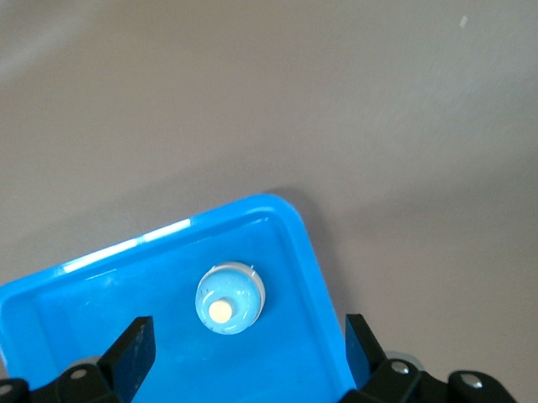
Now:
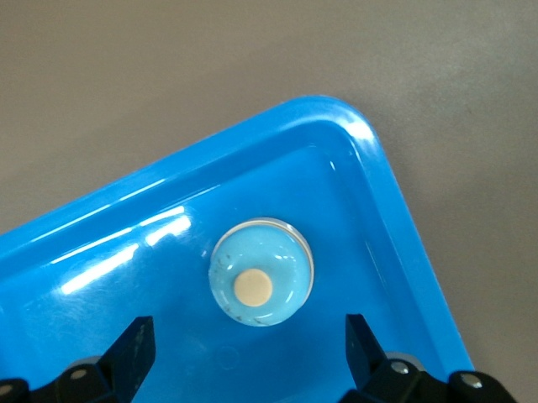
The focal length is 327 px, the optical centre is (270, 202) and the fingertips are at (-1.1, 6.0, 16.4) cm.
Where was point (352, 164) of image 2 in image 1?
[287, 238]
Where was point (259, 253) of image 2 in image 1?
[226, 289]
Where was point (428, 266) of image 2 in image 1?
[330, 305]
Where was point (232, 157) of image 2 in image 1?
[212, 227]
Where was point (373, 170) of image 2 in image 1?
[299, 244]
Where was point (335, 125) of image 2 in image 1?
[278, 214]
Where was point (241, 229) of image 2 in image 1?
[217, 272]
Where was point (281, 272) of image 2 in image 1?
[239, 301]
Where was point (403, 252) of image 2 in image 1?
[315, 295]
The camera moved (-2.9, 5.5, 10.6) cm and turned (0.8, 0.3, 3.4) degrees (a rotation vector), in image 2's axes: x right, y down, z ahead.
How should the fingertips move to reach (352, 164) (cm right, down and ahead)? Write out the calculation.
In image 1: (287, 238)
Lens distortion: small
Without the rotation = (287, 238) rotated by (-0.8, -0.3, -3.4) degrees = (288, 242)
Disparity in y = 242 − 164 = 78 px
Pixels from centre = 242 − 202 = 40 px
Depth = (focal length × move down − pixels from centre × move ahead) ÷ disparity = (327 × 5.5 − 40 × 10.6) ÷ 78 = (1798.5 − 424) ÷ 78 = 1374.5 ÷ 78 = 17.6 cm
Right of the camera = (x − centre x) × depth ÷ focal length = (352 − 270) × 17.6 ÷ 327 = 4.4 cm
Down from the camera = (y − centre y) × depth ÷ focal length = (164 − 202) × 17.6 ÷ 327 = -2.0 cm
Offset = (right, down, depth) − fingertips = (4.4, -2.0, 17.6) − (-1.1, 6.0, 16.4) = (5.5, -8.0, 1.2) cm
Between the fingers? no
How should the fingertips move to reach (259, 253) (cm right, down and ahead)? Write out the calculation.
In image 1: (226, 289)
Lens distortion: small
Without the rotation = (226, 289) rotated by (-0.8, -0.3, -3.4) degrees = (229, 296)
Disparity in y = 296 − 253 = 43 px
Pixels from centre = 296 − 202 = 94 px
Depth = (focal length × move down − pixels from centre × move ahead) ÷ disparity = (327 × 5.5 − 94 × 10.6) ÷ 43 = (1798.5 − 996.4) ÷ 43 = 802.1 ÷ 43 = 18.7 cm
Right of the camera = (x − centre x) × depth ÷ focal length = (259 − 270) × 18.7 ÷ 327 = -0.6 cm
Down from the camera = (y − centre y) × depth ÷ focal length = (253 − 202) × 18.7 ÷ 327 = 2.9 cm
Offset = (right, down, depth) − fingertips = (-0.6, 2.9, 18.7) − (-1.1, 6.0, 16.4) = (0.5, -3.1, 2.3) cm
Between the fingers? no
